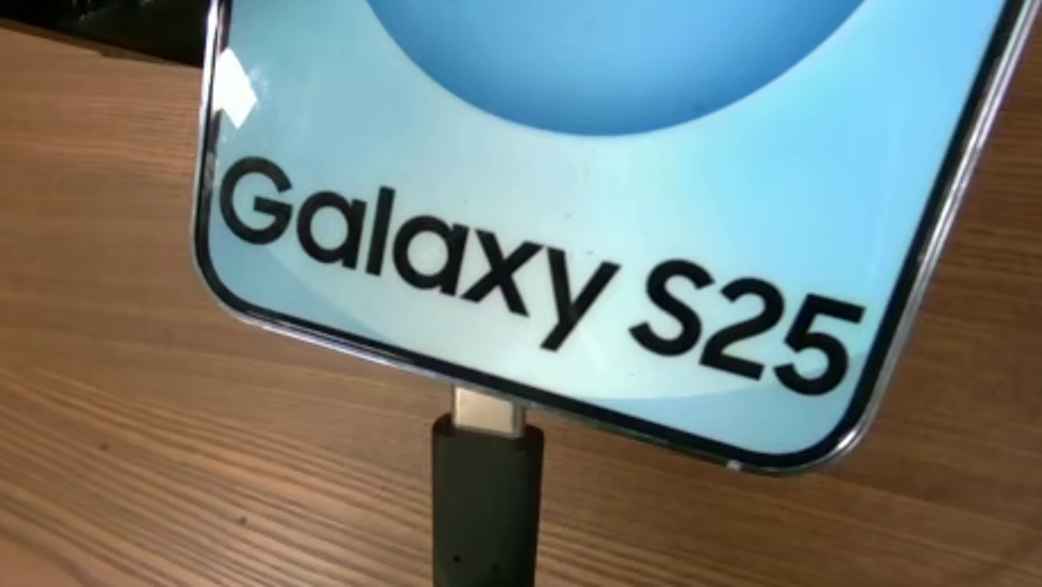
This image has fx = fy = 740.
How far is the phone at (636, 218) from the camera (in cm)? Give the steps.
True span ≈ 7.1 cm
Edge pixels: (195, 218), (950, 218)
Apparent span = 950 - 195 = 755 px
Depth = focal length × true span / apparent span = 740 × 7.1 / 755 = 7.0 cm
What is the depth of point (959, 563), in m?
0.26
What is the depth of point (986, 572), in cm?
25.4
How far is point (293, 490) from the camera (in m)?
0.37
